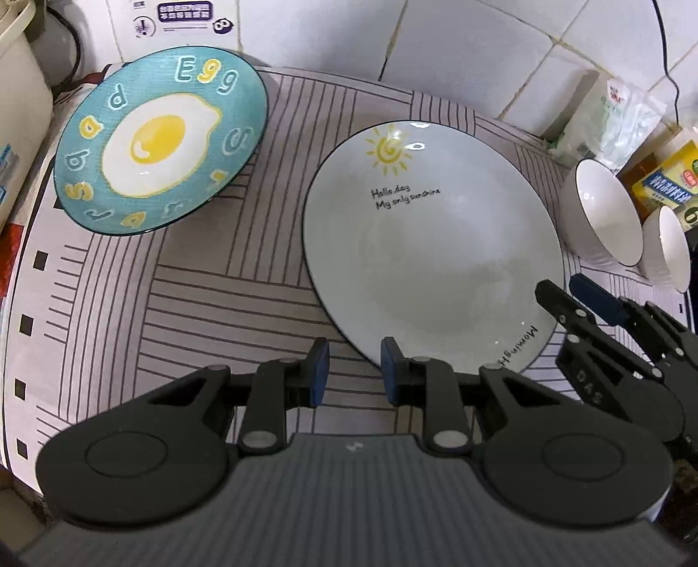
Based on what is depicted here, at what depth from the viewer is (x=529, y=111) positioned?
0.29 meters

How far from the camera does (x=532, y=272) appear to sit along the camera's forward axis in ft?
0.67

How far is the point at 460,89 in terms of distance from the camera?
28.8 cm

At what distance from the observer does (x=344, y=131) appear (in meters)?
0.27

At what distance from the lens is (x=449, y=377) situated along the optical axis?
0.09 metres

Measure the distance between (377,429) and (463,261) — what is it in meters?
0.13

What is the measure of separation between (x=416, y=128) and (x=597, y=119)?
8.83 inches

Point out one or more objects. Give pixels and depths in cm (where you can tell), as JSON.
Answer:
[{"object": "white sun plate", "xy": [432, 261], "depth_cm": 21.9}, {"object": "white appliance", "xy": [17, 109]}, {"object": "striped cloth", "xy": [174, 305], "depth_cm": 19.8}, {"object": "teal egg plate", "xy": [162, 144], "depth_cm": 22.3}]

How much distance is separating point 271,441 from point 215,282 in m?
0.17

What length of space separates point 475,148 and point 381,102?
0.390 ft

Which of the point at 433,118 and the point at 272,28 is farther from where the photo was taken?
the point at 433,118

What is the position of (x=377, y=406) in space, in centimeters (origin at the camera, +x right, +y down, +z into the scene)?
(1.7, 8.8, 20.7)

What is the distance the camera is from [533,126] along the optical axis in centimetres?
31.2

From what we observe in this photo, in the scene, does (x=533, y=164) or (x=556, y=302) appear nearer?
(x=556, y=302)

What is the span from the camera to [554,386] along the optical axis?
23.5 cm

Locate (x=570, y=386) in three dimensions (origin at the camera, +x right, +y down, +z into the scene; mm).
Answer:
(201, 101, 237)

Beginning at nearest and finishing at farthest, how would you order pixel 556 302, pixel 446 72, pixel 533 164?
pixel 556 302 → pixel 446 72 → pixel 533 164

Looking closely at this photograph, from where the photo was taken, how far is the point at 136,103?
0.738 ft
